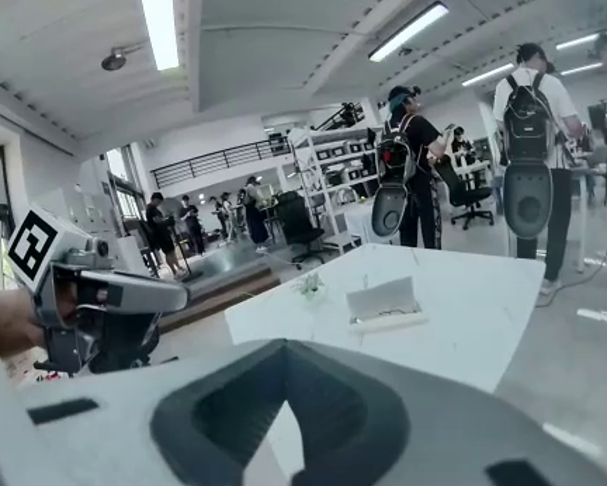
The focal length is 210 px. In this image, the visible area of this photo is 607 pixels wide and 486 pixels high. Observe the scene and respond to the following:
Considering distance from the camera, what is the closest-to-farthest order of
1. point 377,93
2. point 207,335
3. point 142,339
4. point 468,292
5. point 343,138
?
1. point 142,339
2. point 468,292
3. point 207,335
4. point 343,138
5. point 377,93

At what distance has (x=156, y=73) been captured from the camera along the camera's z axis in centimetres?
162.8

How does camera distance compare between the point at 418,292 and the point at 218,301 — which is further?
the point at 218,301

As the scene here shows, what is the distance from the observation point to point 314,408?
69 millimetres

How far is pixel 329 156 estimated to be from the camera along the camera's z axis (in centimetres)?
312.8

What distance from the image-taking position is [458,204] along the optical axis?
9.237ft

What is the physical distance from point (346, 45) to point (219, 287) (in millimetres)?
3737

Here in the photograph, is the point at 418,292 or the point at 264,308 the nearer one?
the point at 418,292

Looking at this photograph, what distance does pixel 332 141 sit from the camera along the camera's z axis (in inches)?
133.84

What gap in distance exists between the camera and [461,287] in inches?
17.68

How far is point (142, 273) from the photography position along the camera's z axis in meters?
2.511

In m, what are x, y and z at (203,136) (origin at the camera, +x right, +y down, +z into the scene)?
(-2.120, -2.258, 3.931)

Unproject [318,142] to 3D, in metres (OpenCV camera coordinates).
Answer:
(0.251, -1.633, 3.244)

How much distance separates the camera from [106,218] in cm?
192.7

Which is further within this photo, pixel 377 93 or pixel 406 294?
pixel 377 93

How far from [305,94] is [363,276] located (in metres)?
3.810

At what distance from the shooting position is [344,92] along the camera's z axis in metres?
3.642

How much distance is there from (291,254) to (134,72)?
10.599 ft

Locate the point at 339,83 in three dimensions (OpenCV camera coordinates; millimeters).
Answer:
(712, -3005, 3413)

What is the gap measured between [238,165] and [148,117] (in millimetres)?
2162

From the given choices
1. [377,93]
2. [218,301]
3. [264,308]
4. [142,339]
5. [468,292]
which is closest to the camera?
[142,339]

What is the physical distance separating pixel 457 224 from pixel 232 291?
11.476ft

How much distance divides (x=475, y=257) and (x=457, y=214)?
3.545m
